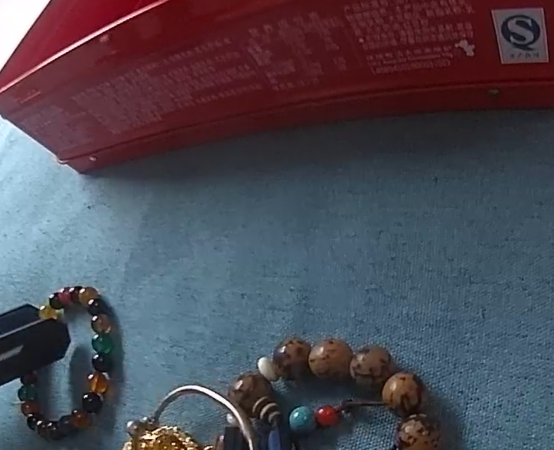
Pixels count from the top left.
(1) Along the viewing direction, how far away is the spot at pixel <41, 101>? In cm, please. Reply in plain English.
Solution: The estimated depth of the spot at pixel <41, 101> from the camera is 18.9 cm.
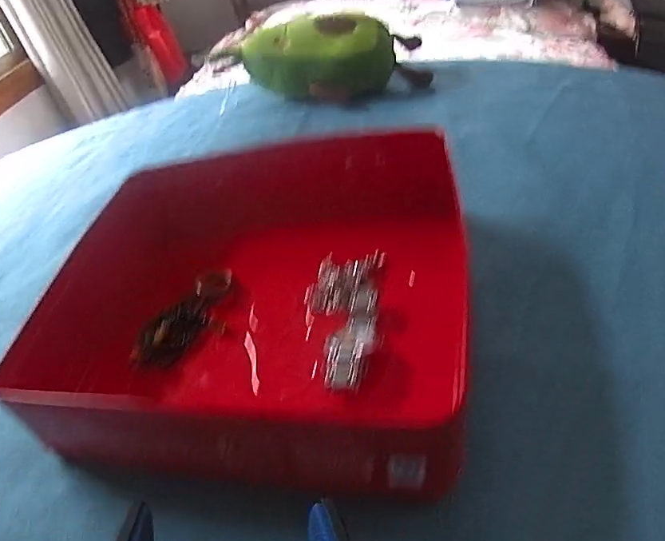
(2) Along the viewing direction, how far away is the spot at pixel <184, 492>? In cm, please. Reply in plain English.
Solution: The estimated depth of the spot at pixel <184, 492> from the camera is 22.8 cm.
